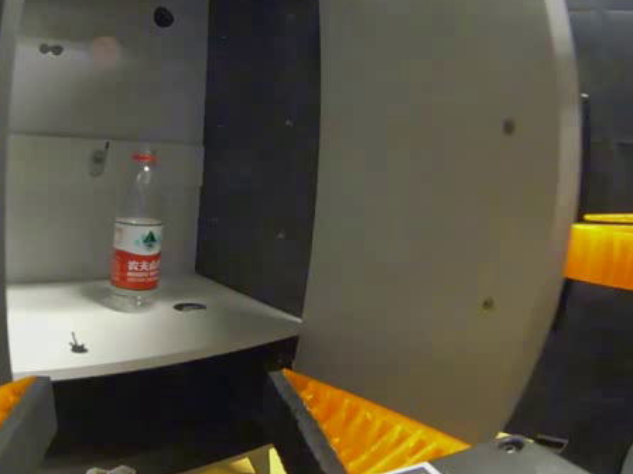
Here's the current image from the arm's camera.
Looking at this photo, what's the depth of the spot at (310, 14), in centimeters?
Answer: Approx. 51.3 cm.
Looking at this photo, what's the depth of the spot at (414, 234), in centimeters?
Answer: Approx. 44.8 cm.
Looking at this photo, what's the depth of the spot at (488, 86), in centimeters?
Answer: Approx. 37.3 cm.
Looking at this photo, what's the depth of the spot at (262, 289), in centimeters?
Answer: Approx. 63.5 cm.
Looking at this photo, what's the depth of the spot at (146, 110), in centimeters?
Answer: Approx. 63.2 cm.
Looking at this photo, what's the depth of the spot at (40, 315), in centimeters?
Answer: Approx. 46.0 cm.
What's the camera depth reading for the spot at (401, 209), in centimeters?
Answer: Approx. 45.5 cm.
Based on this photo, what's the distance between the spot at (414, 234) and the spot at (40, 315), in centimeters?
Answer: Approx. 43.3 cm.
